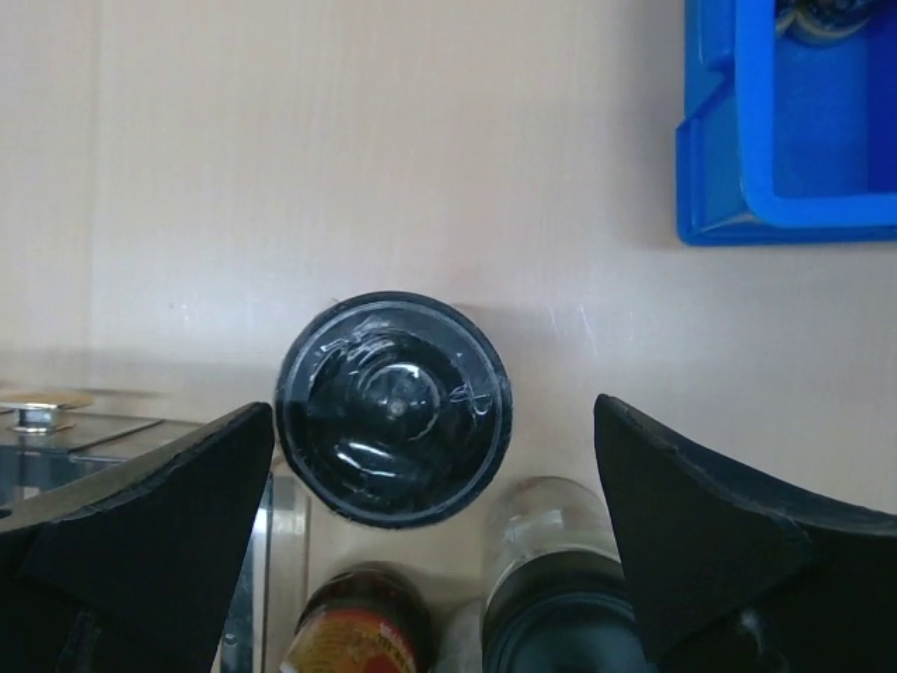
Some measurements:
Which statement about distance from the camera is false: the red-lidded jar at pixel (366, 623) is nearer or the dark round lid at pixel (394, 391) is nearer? The red-lidded jar is nearer.
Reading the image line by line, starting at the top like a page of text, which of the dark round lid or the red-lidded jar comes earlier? The dark round lid.
